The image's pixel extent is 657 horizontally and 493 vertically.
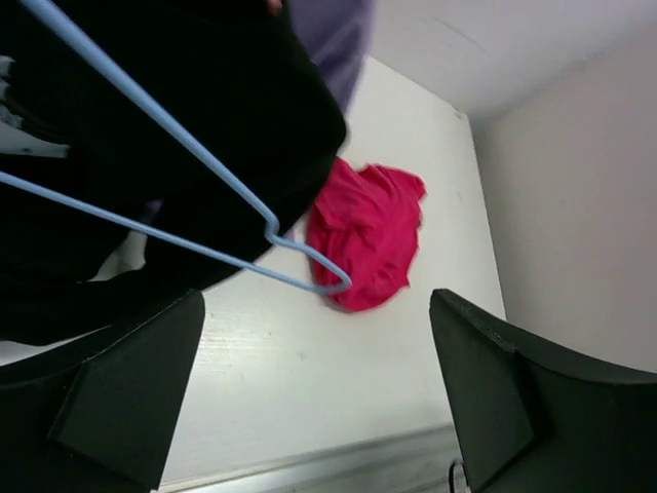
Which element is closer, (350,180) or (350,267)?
(350,267)

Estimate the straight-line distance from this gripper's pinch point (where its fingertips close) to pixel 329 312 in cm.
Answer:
40.5

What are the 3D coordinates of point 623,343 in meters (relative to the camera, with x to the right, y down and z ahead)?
(0.546, 0.171, 0.740)

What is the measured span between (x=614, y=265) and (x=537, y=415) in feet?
2.83

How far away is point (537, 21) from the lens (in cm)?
74.0

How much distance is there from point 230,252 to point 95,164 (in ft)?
0.36

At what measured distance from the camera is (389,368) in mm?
591

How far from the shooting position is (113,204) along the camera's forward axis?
1.014 feet

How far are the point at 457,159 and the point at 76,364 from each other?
0.88m

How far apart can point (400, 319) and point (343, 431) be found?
19.5 centimetres

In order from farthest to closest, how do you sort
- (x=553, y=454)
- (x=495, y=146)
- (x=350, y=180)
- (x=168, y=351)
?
(x=495, y=146), (x=350, y=180), (x=168, y=351), (x=553, y=454)

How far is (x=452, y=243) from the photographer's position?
0.77 m

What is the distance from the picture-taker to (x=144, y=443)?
0.338 ft

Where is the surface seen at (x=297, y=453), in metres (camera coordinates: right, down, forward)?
(-0.040, 0.238, 0.471)

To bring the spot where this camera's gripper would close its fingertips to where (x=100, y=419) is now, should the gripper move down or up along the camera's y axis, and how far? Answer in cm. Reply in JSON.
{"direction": "down", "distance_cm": 1.9}

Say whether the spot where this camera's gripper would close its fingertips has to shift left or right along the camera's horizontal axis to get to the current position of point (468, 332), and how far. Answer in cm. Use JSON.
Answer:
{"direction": "right", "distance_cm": 4.2}

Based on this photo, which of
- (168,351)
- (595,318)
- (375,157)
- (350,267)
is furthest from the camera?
(595,318)

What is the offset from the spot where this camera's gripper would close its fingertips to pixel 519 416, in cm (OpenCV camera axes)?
(4.3, 1.6, -7.1)

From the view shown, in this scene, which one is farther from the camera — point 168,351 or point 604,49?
point 604,49

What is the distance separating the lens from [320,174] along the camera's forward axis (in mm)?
283

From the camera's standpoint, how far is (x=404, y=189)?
0.64 meters

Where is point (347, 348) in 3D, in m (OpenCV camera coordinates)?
(0.022, 0.133, 0.553)

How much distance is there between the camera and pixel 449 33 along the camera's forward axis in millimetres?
759

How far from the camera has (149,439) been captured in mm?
106

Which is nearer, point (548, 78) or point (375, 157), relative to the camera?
point (375, 157)

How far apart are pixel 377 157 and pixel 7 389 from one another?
674mm

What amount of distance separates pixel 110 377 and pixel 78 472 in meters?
0.02
